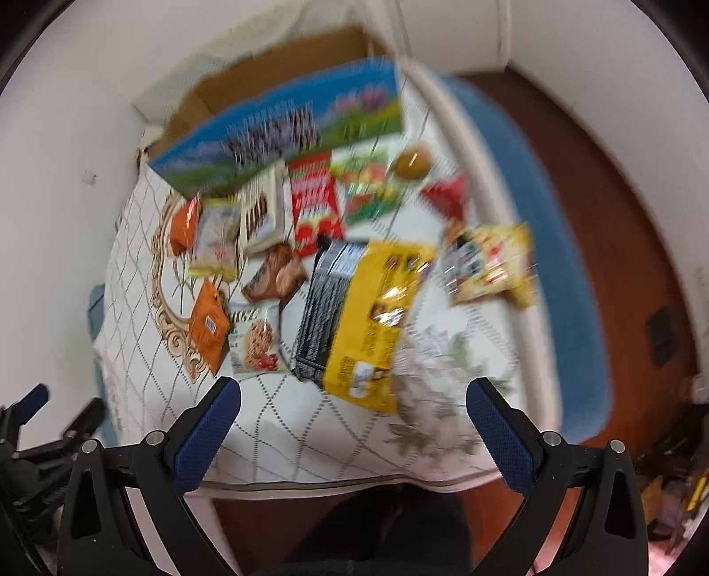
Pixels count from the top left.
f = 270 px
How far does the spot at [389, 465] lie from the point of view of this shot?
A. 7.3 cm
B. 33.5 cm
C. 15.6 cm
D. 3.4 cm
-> C.
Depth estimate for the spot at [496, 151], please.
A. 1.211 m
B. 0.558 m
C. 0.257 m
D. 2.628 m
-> C.
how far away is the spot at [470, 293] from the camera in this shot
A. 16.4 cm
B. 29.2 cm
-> A.
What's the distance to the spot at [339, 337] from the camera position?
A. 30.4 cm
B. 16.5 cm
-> B.
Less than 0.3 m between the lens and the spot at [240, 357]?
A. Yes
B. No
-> A.
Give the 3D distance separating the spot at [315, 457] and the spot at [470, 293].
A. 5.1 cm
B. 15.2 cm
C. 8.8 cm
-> B.
